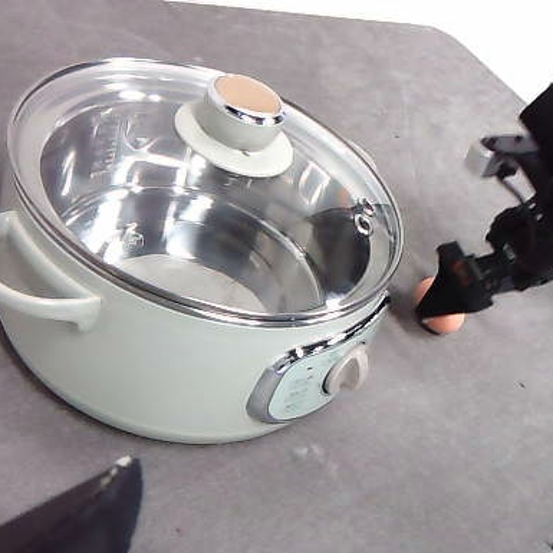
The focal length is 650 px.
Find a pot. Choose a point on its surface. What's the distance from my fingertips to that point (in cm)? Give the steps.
Where the fingertips would meet: at (363, 477), depth ~ 13.3 cm
Pot: at (188, 250), depth ~ 52.1 cm
Forward = object depth - fingertip depth = 52.1 - 13.3 = 38.8 cm
Right of the fingertips ~ -14.0 cm
Down from the fingertips ~ -10.3 cm
Distance = sqrt(forward**2 + right**2 + down**2) = sqrt(38.8**2 + (-14.0)**2 + (-10.3)**2) = 42.5 cm
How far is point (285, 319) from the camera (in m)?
0.351
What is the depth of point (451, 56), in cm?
111.5
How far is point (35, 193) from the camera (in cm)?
33.7
